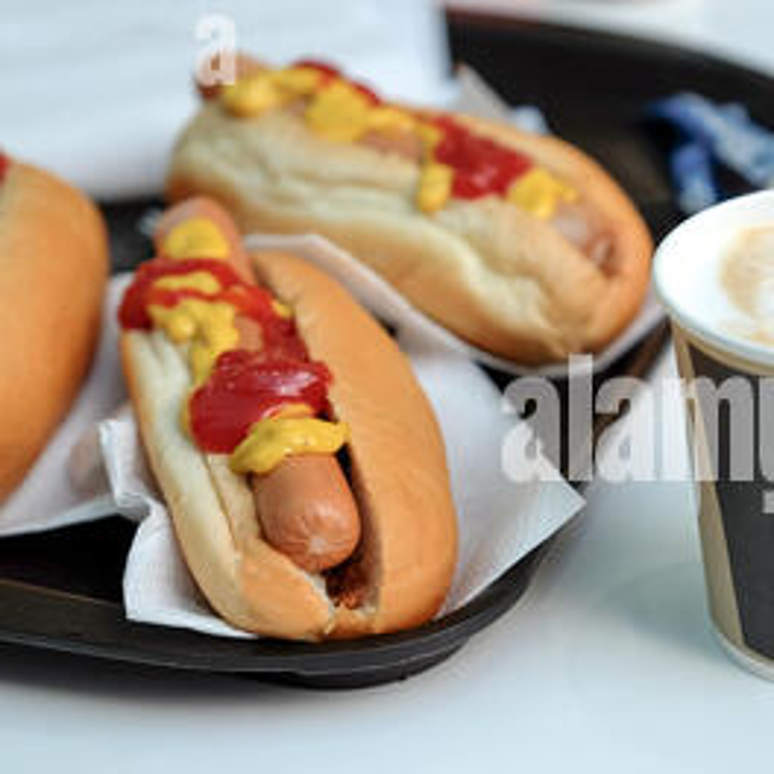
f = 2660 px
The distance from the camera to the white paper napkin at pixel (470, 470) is 24.0 inches.
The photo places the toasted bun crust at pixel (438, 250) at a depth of 26.5 inches.
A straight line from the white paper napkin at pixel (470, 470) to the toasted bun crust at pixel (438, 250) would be 3.3 inches long.
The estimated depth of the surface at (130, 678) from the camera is 22.3 inches.
